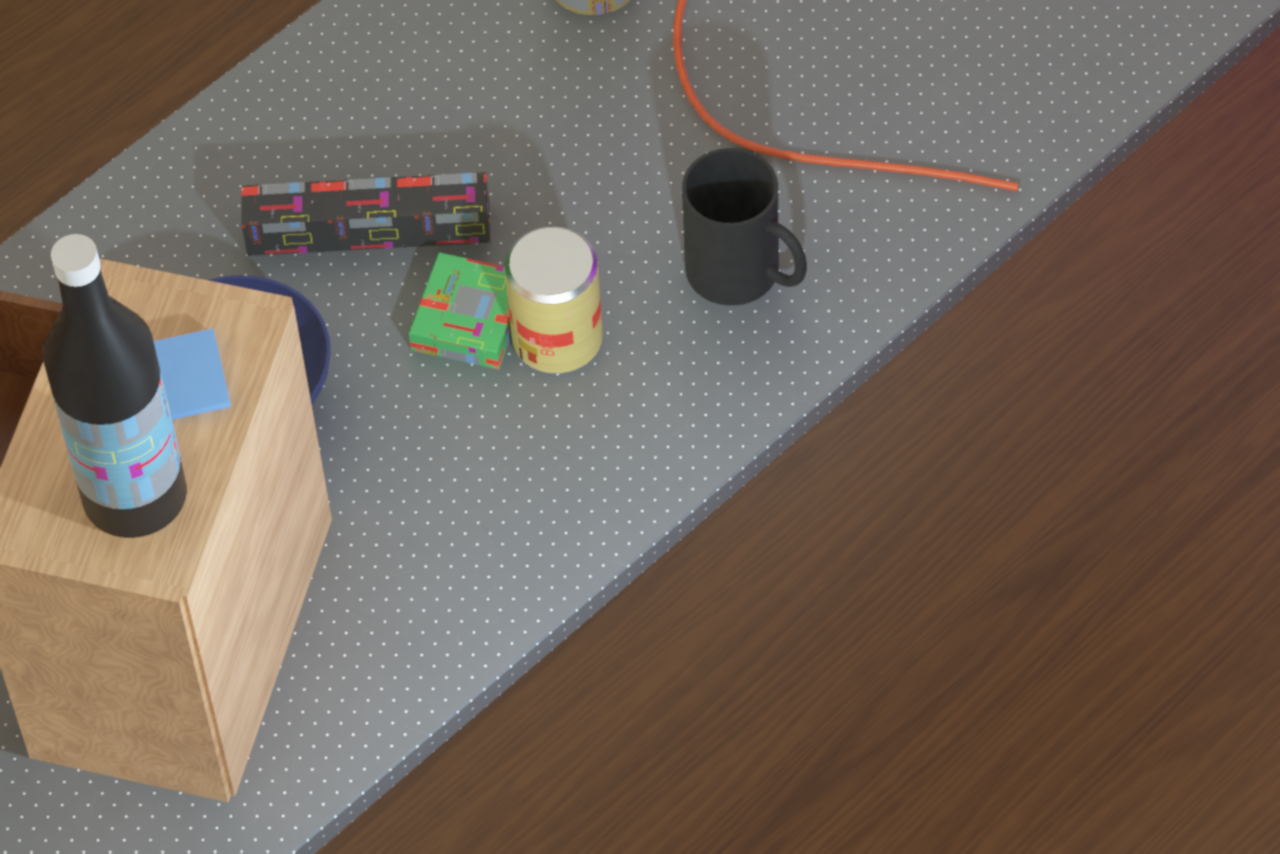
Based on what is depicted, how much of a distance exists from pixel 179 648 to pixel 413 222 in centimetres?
56.7

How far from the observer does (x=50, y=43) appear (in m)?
4.834

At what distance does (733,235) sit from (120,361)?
695 millimetres

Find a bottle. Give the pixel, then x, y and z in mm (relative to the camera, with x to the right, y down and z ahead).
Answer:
[111, 401], at (-358, -17, 2874)

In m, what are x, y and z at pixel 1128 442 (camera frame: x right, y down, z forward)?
(0.518, 0.016, 4.501)

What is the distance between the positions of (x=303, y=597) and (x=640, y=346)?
35.4 cm

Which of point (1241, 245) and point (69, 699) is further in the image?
point (1241, 245)

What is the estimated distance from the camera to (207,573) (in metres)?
3.038

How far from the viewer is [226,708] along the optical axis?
3171mm

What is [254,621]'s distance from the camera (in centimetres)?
320.2

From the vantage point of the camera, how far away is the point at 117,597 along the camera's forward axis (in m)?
3.010

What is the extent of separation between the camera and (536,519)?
132.94 inches

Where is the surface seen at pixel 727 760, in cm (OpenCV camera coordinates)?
(8.9, 33.9, 431.2)

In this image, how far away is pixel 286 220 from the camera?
11.433ft

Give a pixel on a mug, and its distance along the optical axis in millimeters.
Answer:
(735, 228), 3389 millimeters

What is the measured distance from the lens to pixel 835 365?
3.446 metres

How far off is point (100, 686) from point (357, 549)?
30.3 centimetres

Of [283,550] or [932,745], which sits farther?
[932,745]
